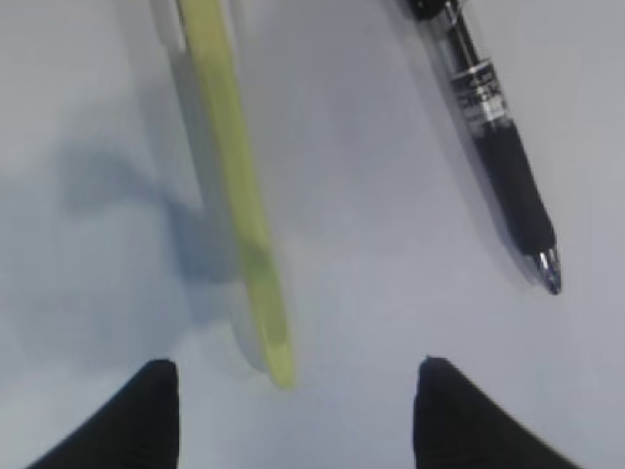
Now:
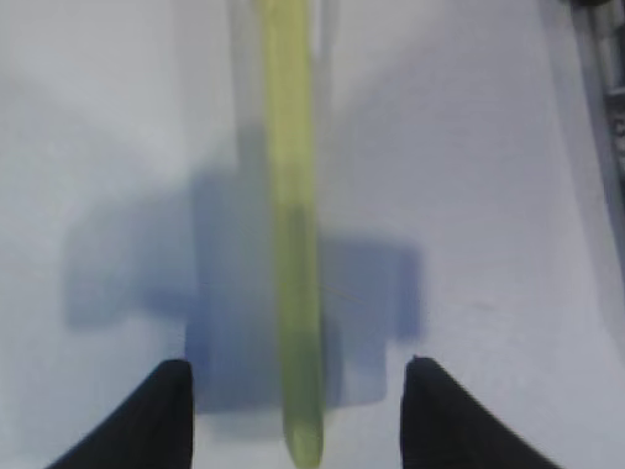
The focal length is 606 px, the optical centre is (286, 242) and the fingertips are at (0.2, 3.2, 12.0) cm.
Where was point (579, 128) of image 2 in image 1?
[436, 107]
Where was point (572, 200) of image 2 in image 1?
[442, 159]
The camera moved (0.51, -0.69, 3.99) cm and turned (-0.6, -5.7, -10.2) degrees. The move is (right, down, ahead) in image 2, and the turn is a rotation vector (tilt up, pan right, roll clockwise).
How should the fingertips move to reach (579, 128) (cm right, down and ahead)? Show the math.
Match in image 1: (436, 107)
Lens distortion: small
Without the rotation = (436, 107) rotated by (0.6, 5.7, 10.2) degrees = (525, 131)
Disparity in x = 525 - 579 = -54 px
Pixels from centre = 525 - 286 = 239 px
Depth = (focal length × move right - pixels from centre × move ahead) / disparity = (606 × 0.51 - 239 × 3.99) / (-54) = (309.06 - 953.61) / (-54) = -644.55 / (-54) = 11.9 cm
Right of the camera = (x - centre x) × depth / focal length = (579 - 286) × 11.9 / 606 = 5.8 cm
Down from the camera = (y - centre y) × depth / focal length = (128 - 242) × 11.9 / 606 = -2.2 cm
Offset = (right, down, depth) - fingertips = (5.8, -2.2, 11.9) - (0.2, 3.2, 12.0) = (5.6, -5.4, -0.1) cm
Between the fingers? no
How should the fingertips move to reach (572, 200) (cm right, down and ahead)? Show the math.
Match in image 1: (442, 159)
Lens distortion: small
Without the rotation = (442, 159) rotated by (0.6, 5.7, 10.2) degrees = (522, 185)
Disparity in x = 522 - 572 = -50 px
Pixels from centre = 522 - 286 = 236 px
Depth = (focal length × move right - pixels from centre × move ahead) / disparity = (606 × 0.51 - 236 × 3.99) / (-50) = (309.06 - 941.64) / (-50) = -632.58 / (-50) = 12.7 cm
Right of the camera = (x - centre x) × depth / focal length = (572 - 286) × 12.7 / 606 = 6.0 cm
Down from the camera = (y - centre y) × depth / focal length = (200 - 242) × 12.7 / 606 = -0.9 cm
Offset = (right, down, depth) - fingertips = (6.0, -0.9, 12.7) - (0.2, 3.2, 12.0) = (5.8, -4.1, 0.7) cm
Between the fingers? no
